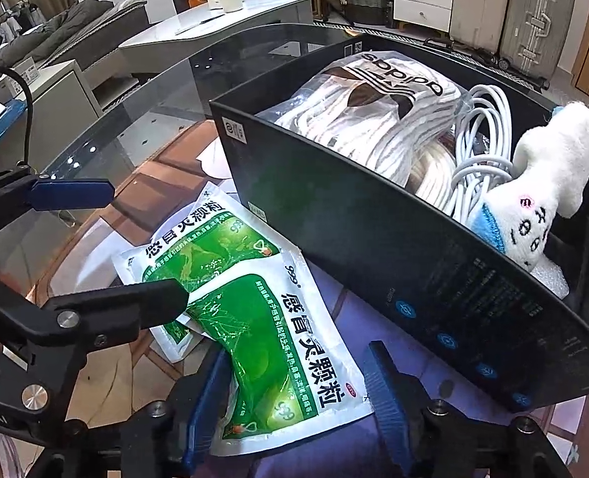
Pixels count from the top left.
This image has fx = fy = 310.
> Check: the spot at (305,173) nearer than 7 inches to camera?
yes
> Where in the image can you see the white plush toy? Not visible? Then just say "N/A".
(544,188)
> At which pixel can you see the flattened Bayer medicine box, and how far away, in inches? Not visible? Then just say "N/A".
N/A
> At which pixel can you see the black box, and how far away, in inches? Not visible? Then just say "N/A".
(433,278), 3.5 inches
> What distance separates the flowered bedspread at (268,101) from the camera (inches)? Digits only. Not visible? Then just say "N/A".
N/A
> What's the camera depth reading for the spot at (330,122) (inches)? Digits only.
4.5
